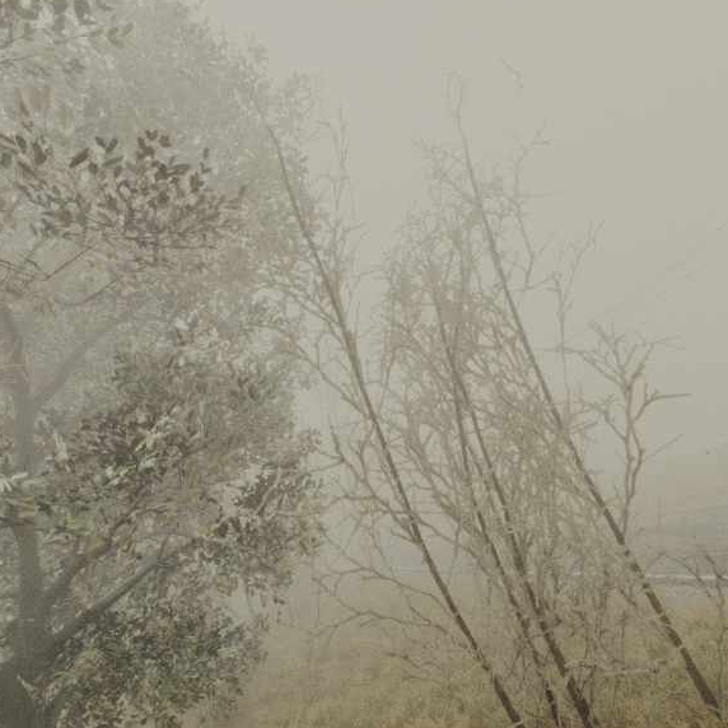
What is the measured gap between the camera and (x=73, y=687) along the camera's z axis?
25.2ft

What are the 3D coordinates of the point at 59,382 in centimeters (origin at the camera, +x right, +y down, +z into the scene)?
(-650, 38, 863)

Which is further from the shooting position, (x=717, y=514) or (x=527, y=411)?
(x=717, y=514)

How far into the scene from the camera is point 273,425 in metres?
10.7

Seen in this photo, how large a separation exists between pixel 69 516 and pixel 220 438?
4.55 m

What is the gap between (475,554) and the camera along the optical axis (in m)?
6.33

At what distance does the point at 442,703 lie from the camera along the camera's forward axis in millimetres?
7603

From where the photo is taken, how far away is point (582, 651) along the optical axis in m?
7.80

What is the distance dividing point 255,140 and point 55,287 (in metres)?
5.76

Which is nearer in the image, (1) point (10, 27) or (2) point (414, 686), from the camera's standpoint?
(1) point (10, 27)

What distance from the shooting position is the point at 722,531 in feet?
40.1

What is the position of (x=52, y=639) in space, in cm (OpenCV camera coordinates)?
(-542, 478, 718)

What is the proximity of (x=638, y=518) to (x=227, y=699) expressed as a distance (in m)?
17.2

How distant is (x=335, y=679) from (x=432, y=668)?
3.56 m

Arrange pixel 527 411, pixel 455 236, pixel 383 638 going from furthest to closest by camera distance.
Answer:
pixel 383 638 > pixel 455 236 > pixel 527 411

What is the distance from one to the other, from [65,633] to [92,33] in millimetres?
9238

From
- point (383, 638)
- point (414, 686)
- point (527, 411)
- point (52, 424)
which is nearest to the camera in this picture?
point (527, 411)

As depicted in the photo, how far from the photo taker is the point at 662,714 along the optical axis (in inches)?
221

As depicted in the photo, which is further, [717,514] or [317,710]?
[717,514]

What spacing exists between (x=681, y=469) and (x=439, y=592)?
66.2ft

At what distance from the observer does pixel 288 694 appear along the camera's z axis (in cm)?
1219

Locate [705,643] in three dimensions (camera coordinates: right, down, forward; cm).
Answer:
(554, 451, 679)

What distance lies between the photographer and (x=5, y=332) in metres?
8.14
